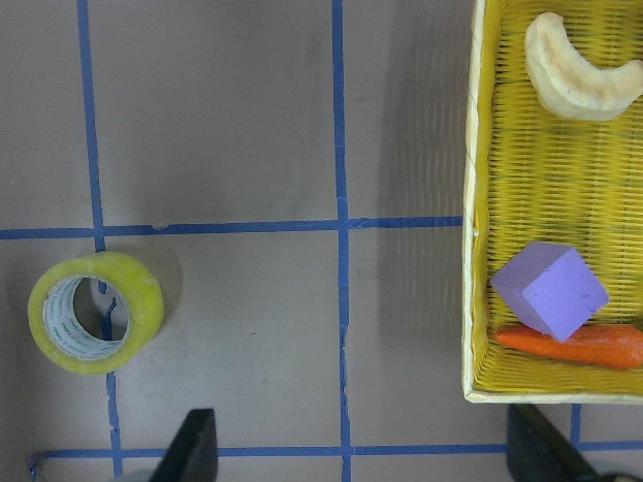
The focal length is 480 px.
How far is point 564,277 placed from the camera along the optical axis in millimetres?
399

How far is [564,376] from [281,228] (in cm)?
29.9

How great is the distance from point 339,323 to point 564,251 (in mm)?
217

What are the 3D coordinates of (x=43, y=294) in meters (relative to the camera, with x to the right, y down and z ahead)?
(-0.256, 0.050, 0.441)

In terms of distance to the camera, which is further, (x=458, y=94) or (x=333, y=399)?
(x=333, y=399)

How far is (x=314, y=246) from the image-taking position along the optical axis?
477 millimetres

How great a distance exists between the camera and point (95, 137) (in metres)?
0.471

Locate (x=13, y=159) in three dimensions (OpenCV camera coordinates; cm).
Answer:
(-30.6, -8.1, 47.6)

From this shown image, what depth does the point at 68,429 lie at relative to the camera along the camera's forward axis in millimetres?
507

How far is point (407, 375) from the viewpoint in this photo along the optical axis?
489 millimetres

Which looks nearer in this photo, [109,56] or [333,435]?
[109,56]

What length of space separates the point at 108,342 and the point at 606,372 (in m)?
0.491

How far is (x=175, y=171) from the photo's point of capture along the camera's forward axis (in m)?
0.473

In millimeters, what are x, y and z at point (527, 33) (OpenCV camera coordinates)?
(182, -183, 423)

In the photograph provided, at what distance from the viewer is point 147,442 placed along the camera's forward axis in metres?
0.506

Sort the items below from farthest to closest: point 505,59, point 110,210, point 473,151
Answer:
point 110,210, point 505,59, point 473,151

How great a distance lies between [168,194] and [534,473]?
420 millimetres

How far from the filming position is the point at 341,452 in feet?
1.641

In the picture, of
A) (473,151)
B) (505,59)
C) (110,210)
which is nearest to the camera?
(473,151)

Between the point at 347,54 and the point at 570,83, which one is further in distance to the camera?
the point at 347,54

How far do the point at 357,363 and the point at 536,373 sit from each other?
16.9cm

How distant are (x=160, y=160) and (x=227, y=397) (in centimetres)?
25.1

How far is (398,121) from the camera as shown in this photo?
46.1cm
